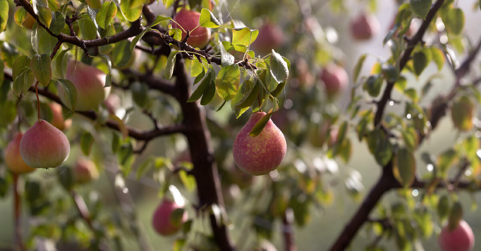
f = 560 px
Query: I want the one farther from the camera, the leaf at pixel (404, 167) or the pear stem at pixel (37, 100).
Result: The leaf
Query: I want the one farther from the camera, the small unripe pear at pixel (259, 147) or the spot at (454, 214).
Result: The spot at (454, 214)
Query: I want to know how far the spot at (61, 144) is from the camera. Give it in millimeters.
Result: About 626 mm
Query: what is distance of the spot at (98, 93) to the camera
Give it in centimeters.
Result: About 75 cm
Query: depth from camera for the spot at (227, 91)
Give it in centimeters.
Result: About 58 cm
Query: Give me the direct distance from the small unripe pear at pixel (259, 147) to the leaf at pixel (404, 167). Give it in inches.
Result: About 13 in
